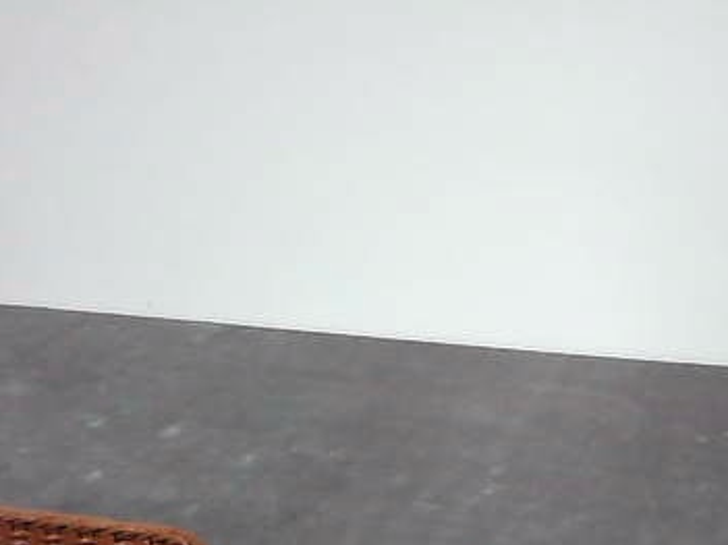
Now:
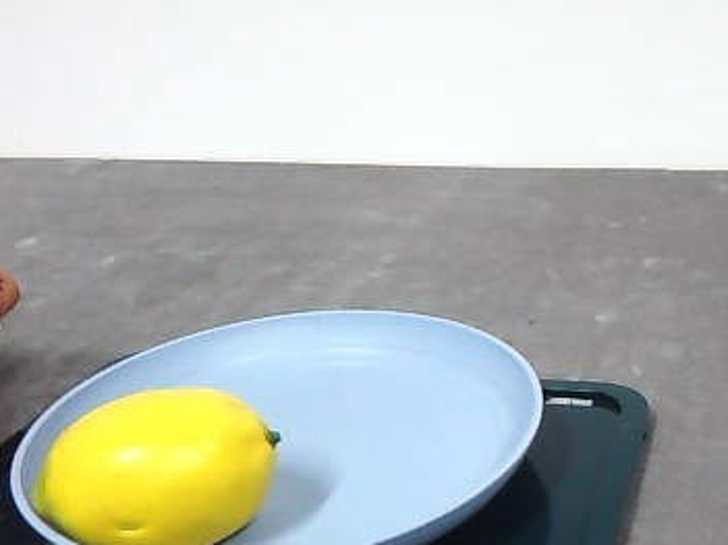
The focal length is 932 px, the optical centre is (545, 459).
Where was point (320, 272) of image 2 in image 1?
[439, 485]
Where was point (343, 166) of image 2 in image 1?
[446, 347]
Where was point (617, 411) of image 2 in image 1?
out of view
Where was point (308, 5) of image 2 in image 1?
[425, 210]
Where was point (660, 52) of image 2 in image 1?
out of view
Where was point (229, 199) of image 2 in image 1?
[347, 386]
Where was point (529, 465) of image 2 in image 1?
out of view
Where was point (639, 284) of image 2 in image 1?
out of view
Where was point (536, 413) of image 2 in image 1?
out of view
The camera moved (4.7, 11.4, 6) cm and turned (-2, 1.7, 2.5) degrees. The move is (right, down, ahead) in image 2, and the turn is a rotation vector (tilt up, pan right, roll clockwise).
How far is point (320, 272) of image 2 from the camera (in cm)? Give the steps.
In image 1: (439, 485)
Lens distortion: small
Corrected for the turn = (439, 485) rotated by (2, -1.7, -2.5) degrees = (411, 458)
Shift in y = 458 - 272 = 186 px
Pixels from centre = 458 - 459 = -1 px
Depth = (focal length * move down - pixels from centre * move ahead) / shift = (932 * 11.4 - (-1) * 6) / 186 = (10624.8 - (-6)) / 186 = 10630.8 / 186 = 57.2 cm
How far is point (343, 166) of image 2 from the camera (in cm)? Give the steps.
In image 1: (446, 347)
Lens distortion: small
Corrected for the turn = (446, 347) rotated by (2, -1.7, -2.5) degrees = (412, 318)
Shift in y = 318 - 166 = 152 px
Pixels from centre = 318 - 459 = -141 px
Depth = (focal length * move down - pixels from centre * move ahead) / shift = (932 * 11.4 - (-141) * 6) / 152 = (10624.8 - (-846)) / 152 = 11470.8 / 152 = 75.5 cm
